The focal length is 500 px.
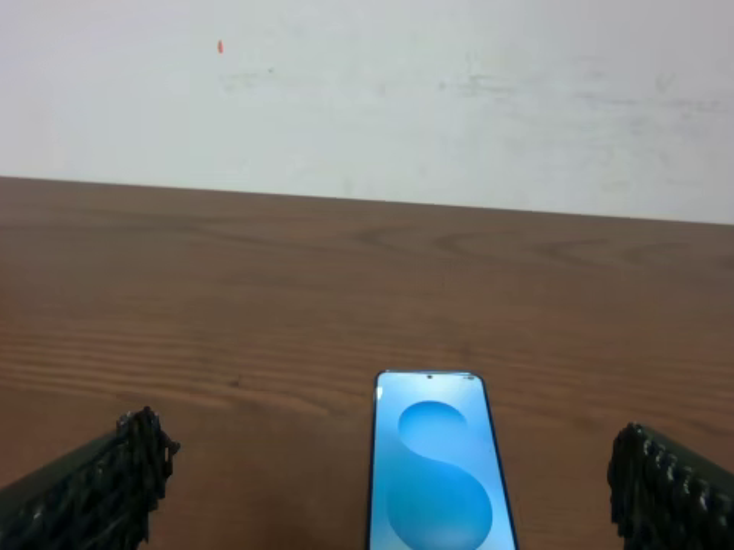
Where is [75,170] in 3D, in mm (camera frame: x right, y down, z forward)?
(-353, -127, 616)

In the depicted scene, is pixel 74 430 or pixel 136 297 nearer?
pixel 74 430

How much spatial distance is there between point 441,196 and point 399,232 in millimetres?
98

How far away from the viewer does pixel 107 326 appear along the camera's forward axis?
390 millimetres

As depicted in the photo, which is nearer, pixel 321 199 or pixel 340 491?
pixel 340 491

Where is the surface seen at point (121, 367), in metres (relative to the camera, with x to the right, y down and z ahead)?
(-0.170, 0.064, 0.351)

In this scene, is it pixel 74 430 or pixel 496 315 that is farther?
pixel 496 315

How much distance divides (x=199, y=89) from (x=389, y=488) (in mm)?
477

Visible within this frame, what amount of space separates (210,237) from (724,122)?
1.917 ft

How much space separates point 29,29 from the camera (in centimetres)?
53.8

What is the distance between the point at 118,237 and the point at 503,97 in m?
0.434

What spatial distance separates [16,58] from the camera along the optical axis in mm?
555

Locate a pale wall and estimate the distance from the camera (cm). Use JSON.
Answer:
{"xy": [386, 92], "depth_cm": 54.9}

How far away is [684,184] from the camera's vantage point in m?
0.582

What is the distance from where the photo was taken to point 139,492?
9.6 cm

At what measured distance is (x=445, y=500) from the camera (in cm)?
26.0

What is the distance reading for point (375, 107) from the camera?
55.8cm

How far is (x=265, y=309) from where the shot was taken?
41.6 centimetres
